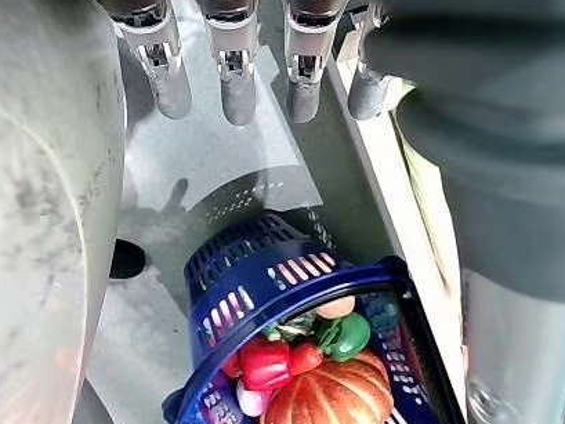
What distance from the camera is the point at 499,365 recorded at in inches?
3.11

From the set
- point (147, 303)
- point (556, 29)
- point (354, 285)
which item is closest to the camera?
point (556, 29)

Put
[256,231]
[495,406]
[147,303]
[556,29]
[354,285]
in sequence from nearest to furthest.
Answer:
[556,29]
[495,406]
[354,285]
[256,231]
[147,303]

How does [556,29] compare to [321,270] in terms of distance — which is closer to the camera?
[556,29]

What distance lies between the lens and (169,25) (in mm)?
127

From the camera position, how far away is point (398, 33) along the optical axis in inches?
2.41

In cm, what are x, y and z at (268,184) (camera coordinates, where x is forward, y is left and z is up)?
(71.5, 2.4, 4.5)

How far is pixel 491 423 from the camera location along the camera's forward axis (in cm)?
8.8

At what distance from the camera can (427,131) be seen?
65mm

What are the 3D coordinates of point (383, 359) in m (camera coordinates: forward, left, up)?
(0.696, -0.160, -0.237)

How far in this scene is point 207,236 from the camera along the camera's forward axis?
2.428 feet

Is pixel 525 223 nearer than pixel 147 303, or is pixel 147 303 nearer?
pixel 525 223

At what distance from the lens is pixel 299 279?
0.457 m

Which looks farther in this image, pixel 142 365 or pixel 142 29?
pixel 142 365

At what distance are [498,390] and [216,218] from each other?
2.209 ft

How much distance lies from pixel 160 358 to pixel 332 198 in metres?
0.502

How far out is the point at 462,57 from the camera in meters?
0.054

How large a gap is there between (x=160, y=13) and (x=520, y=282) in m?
0.103

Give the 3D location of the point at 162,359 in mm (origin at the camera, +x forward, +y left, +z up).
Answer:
(880, 248, -305)

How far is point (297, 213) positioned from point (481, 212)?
0.659 metres

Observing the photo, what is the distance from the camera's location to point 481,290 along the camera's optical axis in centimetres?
7.5

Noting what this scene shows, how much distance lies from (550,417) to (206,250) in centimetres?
61.2

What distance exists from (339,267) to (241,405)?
0.986ft
